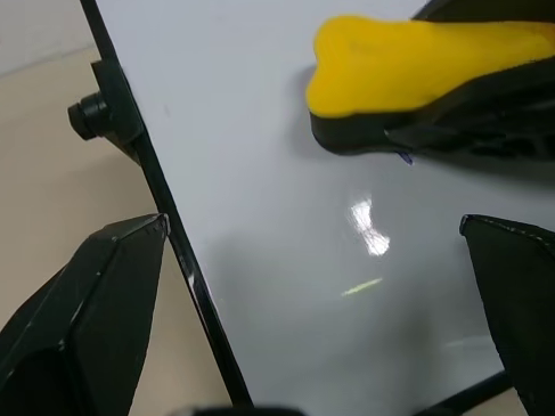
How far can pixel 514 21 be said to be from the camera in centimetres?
11.9

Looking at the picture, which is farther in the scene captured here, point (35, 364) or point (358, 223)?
point (358, 223)

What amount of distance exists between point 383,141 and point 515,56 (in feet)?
0.134

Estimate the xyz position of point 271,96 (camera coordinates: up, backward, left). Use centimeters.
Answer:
(3.5, -14.1, 0.2)

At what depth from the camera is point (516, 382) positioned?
0.084 m

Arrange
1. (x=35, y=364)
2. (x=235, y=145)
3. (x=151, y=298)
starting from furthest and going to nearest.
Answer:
(x=235, y=145), (x=151, y=298), (x=35, y=364)

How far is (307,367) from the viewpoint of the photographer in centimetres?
11.4

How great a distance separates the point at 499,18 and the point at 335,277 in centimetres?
8.3

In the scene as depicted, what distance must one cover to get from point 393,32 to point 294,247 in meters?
0.066

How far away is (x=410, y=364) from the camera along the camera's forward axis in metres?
0.113

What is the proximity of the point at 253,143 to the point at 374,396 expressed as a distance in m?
0.077

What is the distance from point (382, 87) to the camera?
0.393 ft

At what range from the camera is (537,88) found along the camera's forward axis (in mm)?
98

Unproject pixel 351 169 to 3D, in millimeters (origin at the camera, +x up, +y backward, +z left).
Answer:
(12, -133, -22)

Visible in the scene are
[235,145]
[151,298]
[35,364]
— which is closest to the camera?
[35,364]

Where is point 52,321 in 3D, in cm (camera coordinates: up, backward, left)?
(-1.6, -6.3, 3.1)

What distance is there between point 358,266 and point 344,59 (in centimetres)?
5.6

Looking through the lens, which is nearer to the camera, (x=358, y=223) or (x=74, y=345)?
(x=74, y=345)

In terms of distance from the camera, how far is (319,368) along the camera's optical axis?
114 millimetres

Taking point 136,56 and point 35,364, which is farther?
point 136,56

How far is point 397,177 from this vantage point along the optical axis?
0.433 ft

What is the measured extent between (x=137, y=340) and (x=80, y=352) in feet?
0.066

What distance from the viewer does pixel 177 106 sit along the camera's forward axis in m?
0.141
